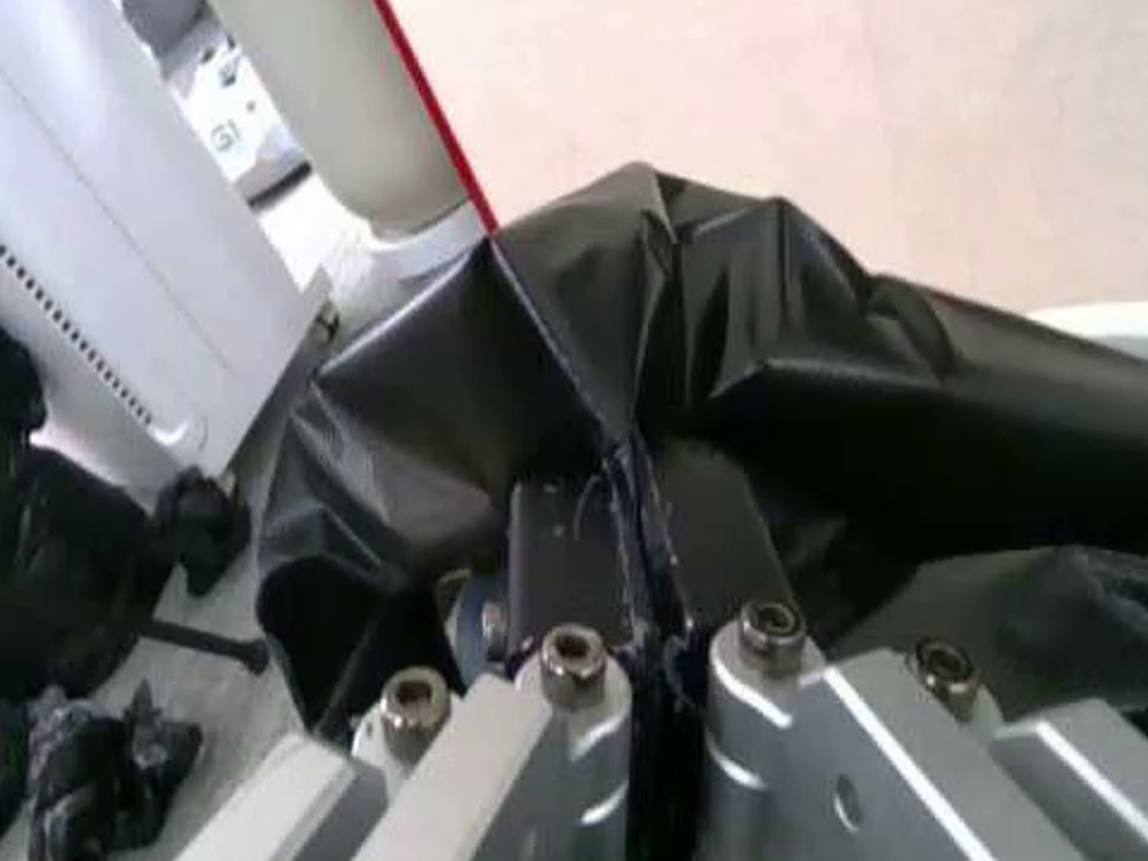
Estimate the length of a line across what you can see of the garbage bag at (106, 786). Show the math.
True span ≈ 15.3 cm
Opposite edges: (29, 786), (178, 786)
Span in pixels = 178 - 29 = 149 px
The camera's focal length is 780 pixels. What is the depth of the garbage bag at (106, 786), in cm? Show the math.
Distance from the camera = focal length · true span / span in pixels = 780 · 15.3 / 149 = 80.1 cm
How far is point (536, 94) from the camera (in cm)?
60.3
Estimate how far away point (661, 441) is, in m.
0.129
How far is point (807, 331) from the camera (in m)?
0.142
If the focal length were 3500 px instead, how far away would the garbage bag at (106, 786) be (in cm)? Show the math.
Distance from the camera = focal length · true span / span in pixels = 3500 · 15.3 / 149 = 359.4 cm
